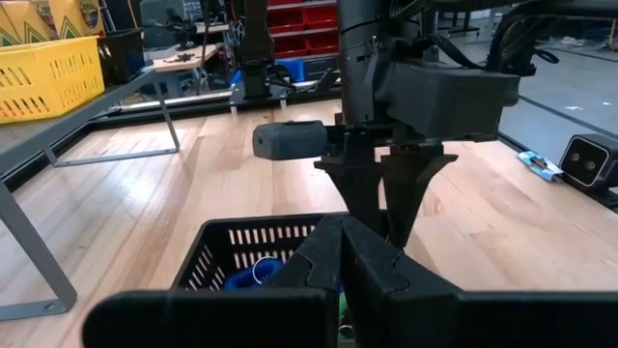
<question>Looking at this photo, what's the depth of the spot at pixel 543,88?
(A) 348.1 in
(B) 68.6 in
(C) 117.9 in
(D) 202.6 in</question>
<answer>C</answer>
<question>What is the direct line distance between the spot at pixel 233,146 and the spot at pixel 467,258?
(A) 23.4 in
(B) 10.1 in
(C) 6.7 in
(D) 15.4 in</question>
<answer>D</answer>
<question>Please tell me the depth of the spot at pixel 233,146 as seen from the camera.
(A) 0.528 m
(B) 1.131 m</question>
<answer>A</answer>
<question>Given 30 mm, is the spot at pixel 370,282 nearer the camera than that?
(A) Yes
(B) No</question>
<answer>B</answer>
